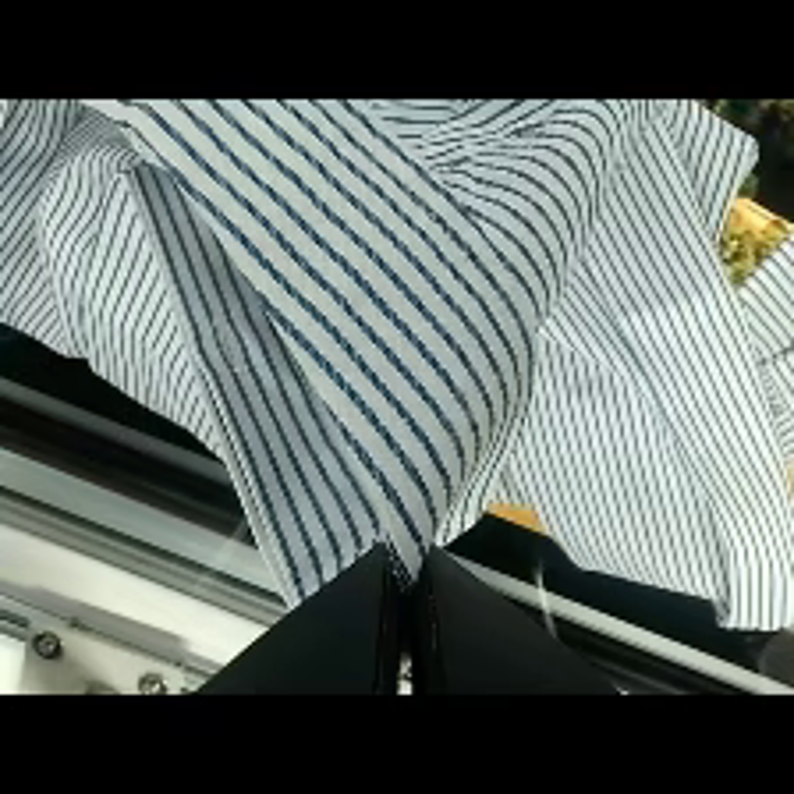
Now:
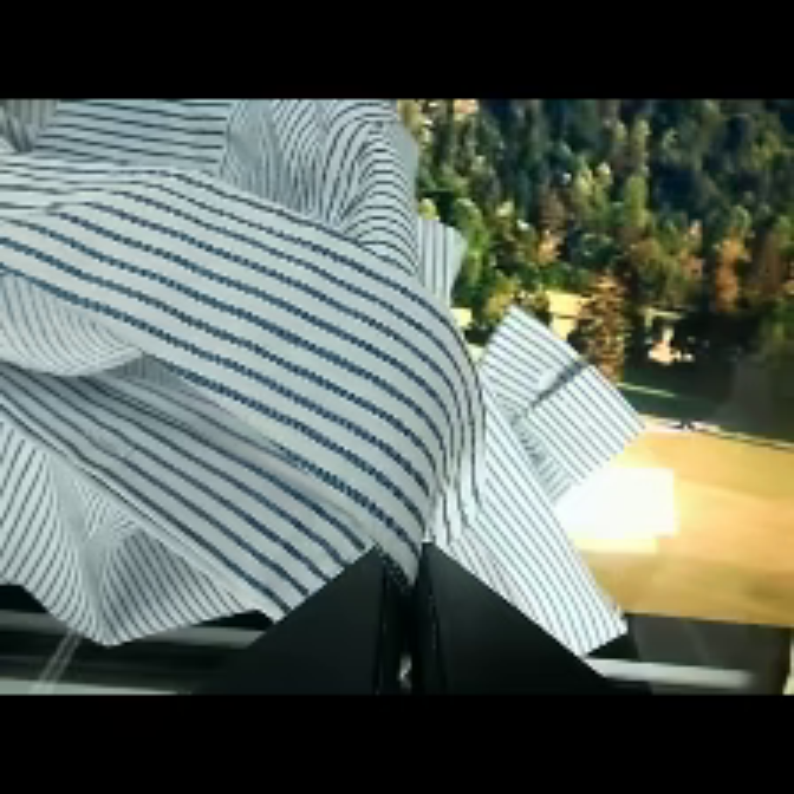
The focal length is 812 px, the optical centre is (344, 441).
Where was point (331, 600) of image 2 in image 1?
on the gripper
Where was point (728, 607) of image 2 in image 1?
out of view
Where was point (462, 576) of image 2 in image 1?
on the gripper
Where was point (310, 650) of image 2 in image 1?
on the gripper
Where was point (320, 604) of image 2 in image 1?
on the gripper
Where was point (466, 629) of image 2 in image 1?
on the gripper
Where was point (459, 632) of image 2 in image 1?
on the gripper
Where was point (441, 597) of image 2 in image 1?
on the gripper
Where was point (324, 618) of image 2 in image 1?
on the gripper
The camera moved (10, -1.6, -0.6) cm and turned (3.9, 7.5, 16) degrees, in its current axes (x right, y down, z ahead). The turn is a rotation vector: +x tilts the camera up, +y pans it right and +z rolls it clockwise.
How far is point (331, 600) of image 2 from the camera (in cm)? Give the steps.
Same point in image 1: it moves with the camera, so can't triangulate
Estimated depth ≈ 13.2 cm
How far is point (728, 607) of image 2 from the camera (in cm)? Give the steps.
Same point in image 1: out of view, so can't triangulate
Estimated depth ≈ 49.9 cm
